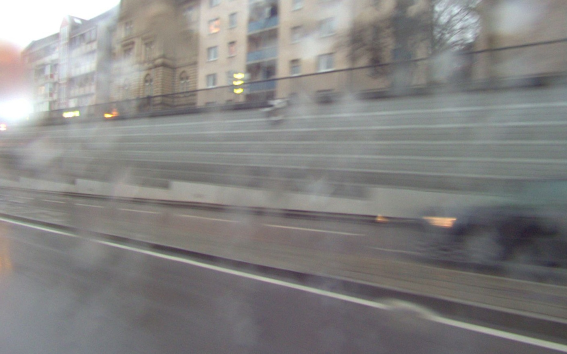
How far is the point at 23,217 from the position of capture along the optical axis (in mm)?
12224

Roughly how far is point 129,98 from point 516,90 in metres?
47.2

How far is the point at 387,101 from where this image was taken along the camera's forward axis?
1422cm

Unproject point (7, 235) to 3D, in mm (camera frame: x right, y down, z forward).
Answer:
(-6556, 1366, 9366)

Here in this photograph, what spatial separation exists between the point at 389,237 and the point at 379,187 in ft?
5.58

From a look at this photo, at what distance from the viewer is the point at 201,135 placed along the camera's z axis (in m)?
20.6

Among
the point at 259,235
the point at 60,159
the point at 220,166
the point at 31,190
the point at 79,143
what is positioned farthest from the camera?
the point at 31,190

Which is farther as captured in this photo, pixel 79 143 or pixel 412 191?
pixel 79 143

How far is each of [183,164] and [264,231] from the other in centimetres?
660

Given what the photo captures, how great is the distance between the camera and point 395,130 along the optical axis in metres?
14.1

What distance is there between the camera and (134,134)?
24608 mm

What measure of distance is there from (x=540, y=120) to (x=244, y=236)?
1189 centimetres

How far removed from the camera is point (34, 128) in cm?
3483

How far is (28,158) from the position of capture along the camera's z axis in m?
35.9

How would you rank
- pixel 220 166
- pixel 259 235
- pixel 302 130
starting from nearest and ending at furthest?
pixel 302 130, pixel 259 235, pixel 220 166

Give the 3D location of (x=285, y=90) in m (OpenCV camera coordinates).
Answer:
(0.18, -7.51, 35.74)

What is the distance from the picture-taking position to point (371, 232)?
1449cm

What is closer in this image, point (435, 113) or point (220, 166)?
point (435, 113)

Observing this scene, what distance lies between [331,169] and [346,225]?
2190 millimetres

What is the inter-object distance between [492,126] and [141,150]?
1898 cm

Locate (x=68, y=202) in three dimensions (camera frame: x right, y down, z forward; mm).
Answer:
(-16460, 1900, 30255)

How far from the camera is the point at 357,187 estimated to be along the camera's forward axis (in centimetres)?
1497
